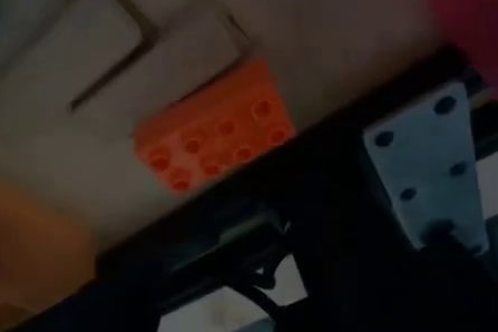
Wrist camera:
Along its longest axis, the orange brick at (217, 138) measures 6.2 cm.
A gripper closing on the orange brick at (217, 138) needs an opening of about 3.7 cm.
